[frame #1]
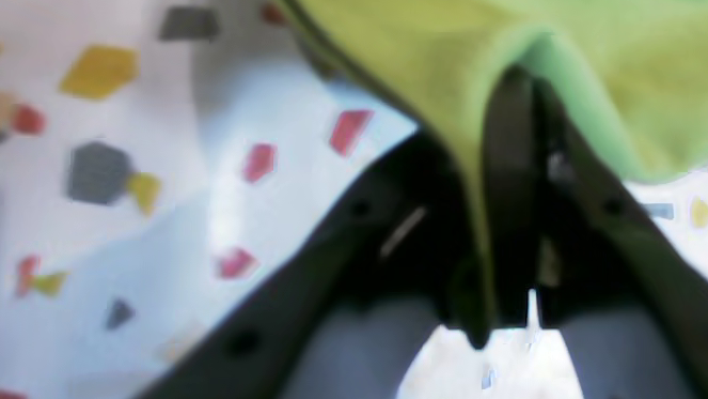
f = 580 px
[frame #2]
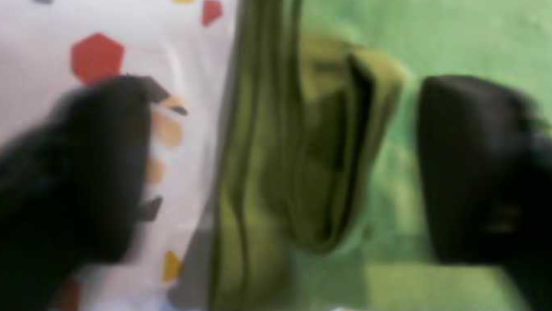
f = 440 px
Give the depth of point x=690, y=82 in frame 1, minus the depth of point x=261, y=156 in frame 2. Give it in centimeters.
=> 4.2 cm
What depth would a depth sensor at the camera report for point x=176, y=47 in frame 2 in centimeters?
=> 11.8 cm
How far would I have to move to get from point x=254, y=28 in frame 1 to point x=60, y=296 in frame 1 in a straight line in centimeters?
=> 7.5 cm
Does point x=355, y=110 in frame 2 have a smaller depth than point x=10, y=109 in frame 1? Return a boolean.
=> true
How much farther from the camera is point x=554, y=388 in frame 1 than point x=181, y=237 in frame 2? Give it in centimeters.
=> 6.6 cm
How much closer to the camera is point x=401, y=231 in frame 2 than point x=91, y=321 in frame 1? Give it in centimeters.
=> 2.1 cm
